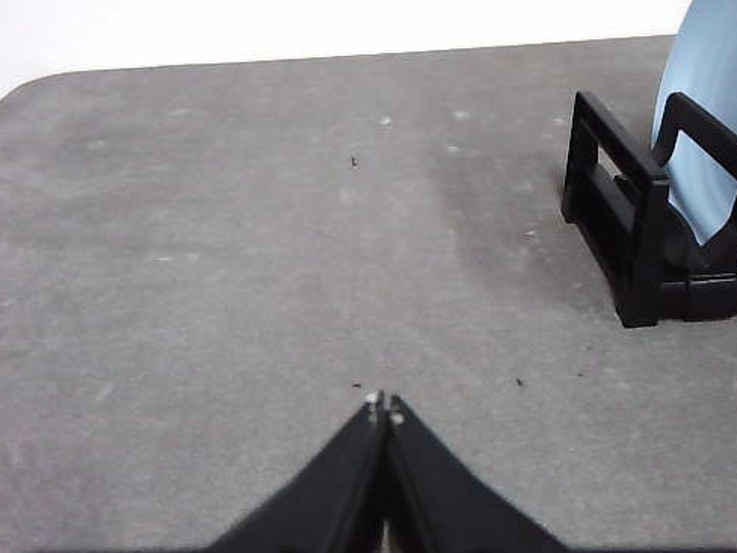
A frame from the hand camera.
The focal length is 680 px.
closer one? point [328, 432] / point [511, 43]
Point [328, 432].
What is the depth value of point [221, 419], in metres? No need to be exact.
0.30 m.
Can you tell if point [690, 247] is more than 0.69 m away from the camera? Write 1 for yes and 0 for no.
0
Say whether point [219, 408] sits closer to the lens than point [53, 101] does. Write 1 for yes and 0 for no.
1
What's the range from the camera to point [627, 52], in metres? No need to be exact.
0.71 m.
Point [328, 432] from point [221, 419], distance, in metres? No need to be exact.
0.05 m.
